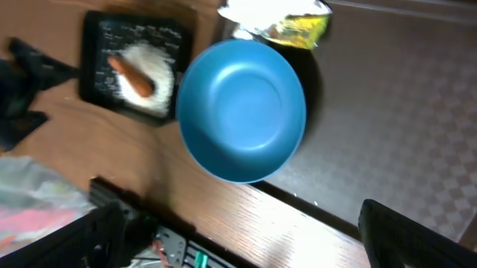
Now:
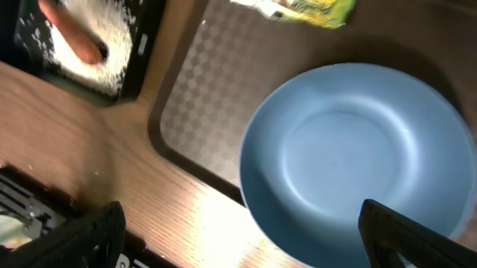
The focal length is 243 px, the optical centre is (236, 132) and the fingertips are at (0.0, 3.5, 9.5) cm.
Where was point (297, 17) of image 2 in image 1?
[284, 44]
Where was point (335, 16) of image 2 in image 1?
[312, 40]
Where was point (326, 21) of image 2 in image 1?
[307, 44]
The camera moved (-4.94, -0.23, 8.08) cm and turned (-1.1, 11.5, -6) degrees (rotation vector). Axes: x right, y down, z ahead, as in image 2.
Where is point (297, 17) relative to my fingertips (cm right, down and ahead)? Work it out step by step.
In image 1: (284, 44)
Lens distortion: small
Corrected for the turn = (284, 44) rotated by (1.1, -11.5, 6) degrees = (244, 44)
Shift in x = 244 - 297 = -53 px
Pixels from centre = 244 - 236 = 8 px
Depth = (focal length * move right - pixels from centre * move ahead) / shift = (243 * (-4.94) - 8 * 8.08) / (-53) = (-1200.42 - 64.64) / (-53) = -1265.06 / (-53) = 23.9 cm
Right of the camera = (x - centre x) * depth / focal length = (297 - 236) * 23.9 / 243 = 6.0 cm
Down from the camera = (y - centre y) * depth / focal length = (17 - 132) * 23.9 / 243 = -11.3 cm
From the fingertips = (right, down, depth) - fingertips = (6.0, -11.3, 23.9) - (0.0, 3.5, 9.5) = (6.0, -14.8, 14.4) cm
Between the fingers? no
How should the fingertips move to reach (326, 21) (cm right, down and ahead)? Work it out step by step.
In image 1: (307, 44)
Lens distortion: small
Corrected for the turn = (307, 44) rotated by (1.1, -11.5, 6) degrees = (265, 48)
Shift in x = 265 - 326 = -61 px
Pixels from centre = 265 - 236 = 29 px
Depth = (focal length * move right - pixels from centre * move ahead) / shift = (243 * (-4.94) - 29 * 8.08) / (-61) = (-1200.42 - 234.32) / (-61) = -1434.74 / (-61) = 23.5 cm
Right of the camera: about 8.8 cm
Down from the camera: about -10.8 cm
From the fingertips = (right, down, depth) - fingertips = (8.8, -10.8, 23.5) - (0.0, 3.5, 9.5) = (8.8, -14.3, 14.0) cm
Between the fingers? no
